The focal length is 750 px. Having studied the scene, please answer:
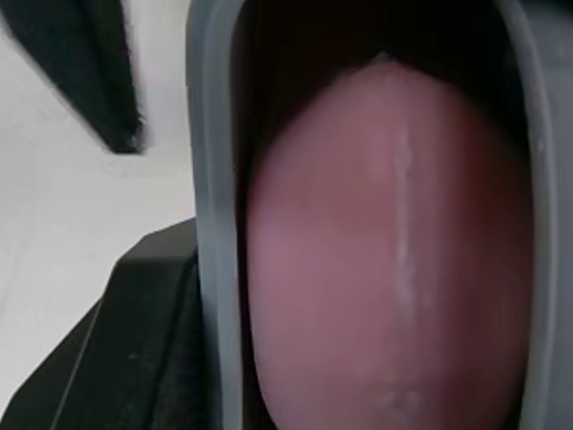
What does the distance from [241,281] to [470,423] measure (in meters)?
0.023

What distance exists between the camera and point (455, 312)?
0.189 feet

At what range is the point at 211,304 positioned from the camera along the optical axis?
6.8cm

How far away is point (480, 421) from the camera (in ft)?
0.202

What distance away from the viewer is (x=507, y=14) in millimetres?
58

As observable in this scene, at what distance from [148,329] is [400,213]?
0.024 m

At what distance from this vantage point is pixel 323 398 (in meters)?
0.062

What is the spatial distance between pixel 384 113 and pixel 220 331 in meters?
0.024

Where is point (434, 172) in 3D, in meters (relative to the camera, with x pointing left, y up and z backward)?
(-0.011, 0.003, -0.057)

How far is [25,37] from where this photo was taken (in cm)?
6.9

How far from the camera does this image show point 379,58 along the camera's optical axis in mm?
62

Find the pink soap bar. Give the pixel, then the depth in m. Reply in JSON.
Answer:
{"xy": [392, 295], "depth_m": 0.057}

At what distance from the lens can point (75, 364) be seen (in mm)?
64

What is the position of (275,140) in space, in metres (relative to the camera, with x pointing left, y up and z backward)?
(0.001, 0.006, -0.064)
